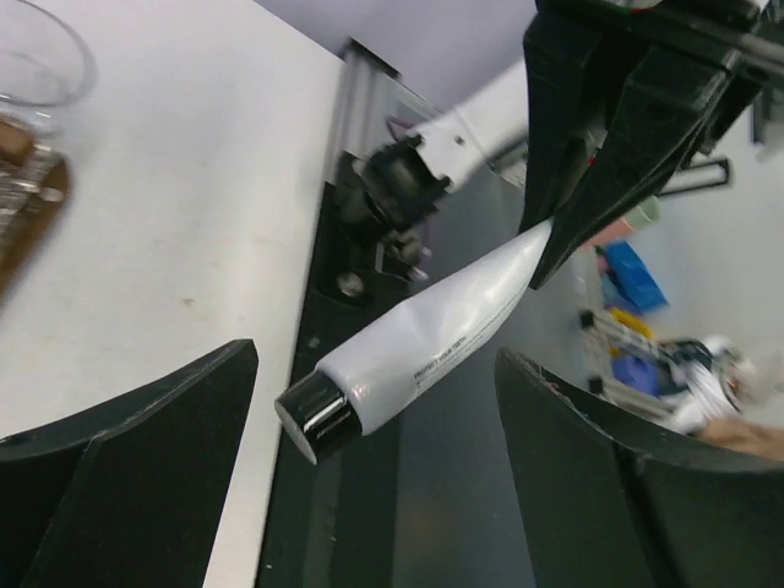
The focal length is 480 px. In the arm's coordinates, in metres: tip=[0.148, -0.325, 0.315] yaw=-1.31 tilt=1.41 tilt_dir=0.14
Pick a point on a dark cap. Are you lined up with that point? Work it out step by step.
Dark cap: pixel (320, 419)
Where the gripper would land if it went straight down: (357, 362)
Error right in the picture ~ -0.010 m
Error up in the picture ~ -0.019 m
Picture right, in the arm's axes = (cos(yaw), sin(yaw)) = (cos(-1.31), sin(-1.31)) = (0.258, -0.966)
Picture up, in the arm's axes = (-sin(yaw), cos(yaw)) = (0.966, 0.258)
Move = error right * picture right + error up * picture up = -0.010 * (0.258, -0.966) + (-0.019) * (0.966, 0.258) = (-0.021, 0.005) m
New position = tip + move = (0.148, -0.325) + (-0.021, 0.005) = (0.127, -0.320) m
Distance to move = sqrt((-0.021)**2 + 0.005**2) = 0.022 m
Lined up (within 0.02 m)? 0.022 >= 0.02, so no
